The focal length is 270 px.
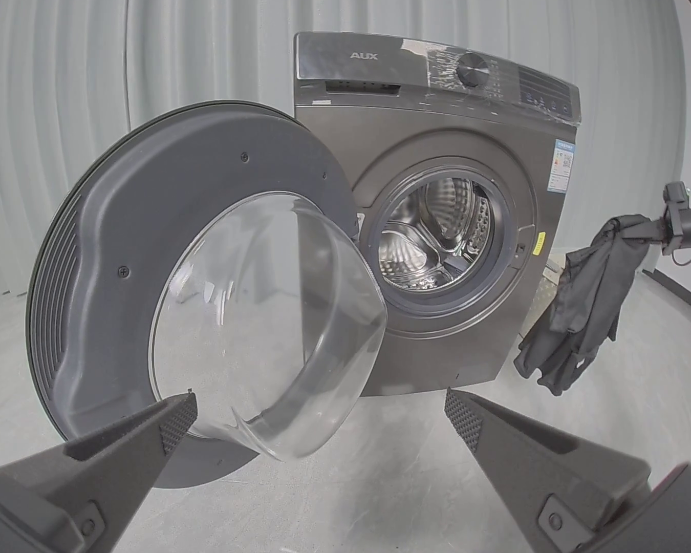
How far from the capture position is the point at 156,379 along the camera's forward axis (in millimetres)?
173

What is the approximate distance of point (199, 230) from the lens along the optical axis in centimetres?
18.0

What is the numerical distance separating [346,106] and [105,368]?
1.492 feet

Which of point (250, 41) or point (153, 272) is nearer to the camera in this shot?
point (153, 272)

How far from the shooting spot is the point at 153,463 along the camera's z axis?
0.06 meters

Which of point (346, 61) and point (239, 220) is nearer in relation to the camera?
point (239, 220)

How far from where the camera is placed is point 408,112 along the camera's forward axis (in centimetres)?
39.7

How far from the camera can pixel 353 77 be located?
1.154ft

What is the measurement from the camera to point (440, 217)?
2.717ft

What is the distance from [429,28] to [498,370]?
47.76 inches

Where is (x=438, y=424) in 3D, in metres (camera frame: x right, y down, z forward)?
(0.267, 0.412, 0.679)

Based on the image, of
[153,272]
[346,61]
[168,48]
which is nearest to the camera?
[153,272]

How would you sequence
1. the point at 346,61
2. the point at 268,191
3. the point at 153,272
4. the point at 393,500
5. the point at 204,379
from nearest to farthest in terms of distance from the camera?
the point at 153,272
the point at 204,379
the point at 268,191
the point at 346,61
the point at 393,500

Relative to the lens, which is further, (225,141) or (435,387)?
(435,387)

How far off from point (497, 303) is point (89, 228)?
2.438 feet

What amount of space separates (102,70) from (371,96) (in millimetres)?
993

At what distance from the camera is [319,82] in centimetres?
35.5

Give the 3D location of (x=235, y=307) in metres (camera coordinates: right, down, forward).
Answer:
(-0.087, 0.026, 0.199)

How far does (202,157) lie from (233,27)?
902 millimetres

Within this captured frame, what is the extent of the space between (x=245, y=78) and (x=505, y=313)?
1073mm

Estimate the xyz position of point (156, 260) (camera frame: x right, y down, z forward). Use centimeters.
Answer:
(-12.9, -1.0, 15.4)

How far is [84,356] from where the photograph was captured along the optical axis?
121 mm

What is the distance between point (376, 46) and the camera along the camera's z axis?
33.8 cm
